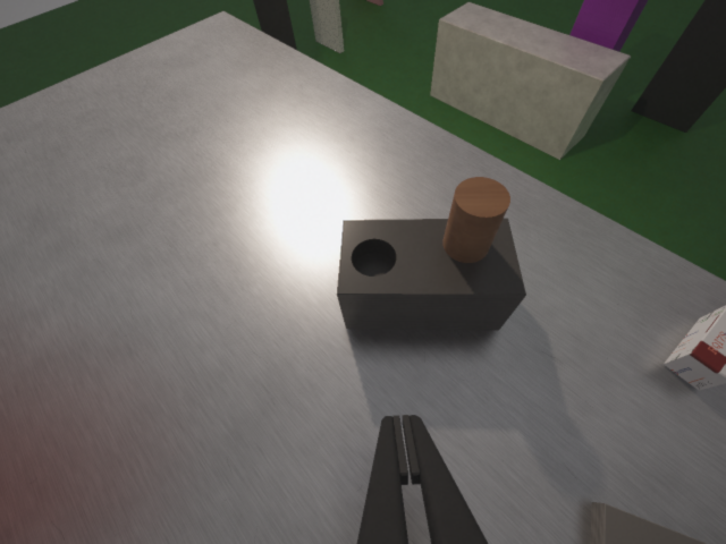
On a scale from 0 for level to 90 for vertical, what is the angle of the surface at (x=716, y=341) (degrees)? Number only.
0
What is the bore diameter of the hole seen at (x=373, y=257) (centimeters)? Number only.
3.3
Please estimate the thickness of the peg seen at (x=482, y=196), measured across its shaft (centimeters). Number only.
3.3
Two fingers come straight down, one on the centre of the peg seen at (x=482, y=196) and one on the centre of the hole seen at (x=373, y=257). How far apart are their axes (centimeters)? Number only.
6.7
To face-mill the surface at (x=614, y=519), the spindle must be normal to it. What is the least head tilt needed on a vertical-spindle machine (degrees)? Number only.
0
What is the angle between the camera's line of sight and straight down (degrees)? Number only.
31
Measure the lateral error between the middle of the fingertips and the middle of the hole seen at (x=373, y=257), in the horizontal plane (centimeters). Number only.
11.7
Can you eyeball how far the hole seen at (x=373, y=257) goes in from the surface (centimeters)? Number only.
1.8
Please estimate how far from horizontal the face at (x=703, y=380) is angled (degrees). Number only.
90
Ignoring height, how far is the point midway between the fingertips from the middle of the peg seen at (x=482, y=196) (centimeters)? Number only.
13.7
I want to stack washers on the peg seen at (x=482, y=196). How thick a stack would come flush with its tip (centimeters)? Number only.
4.9
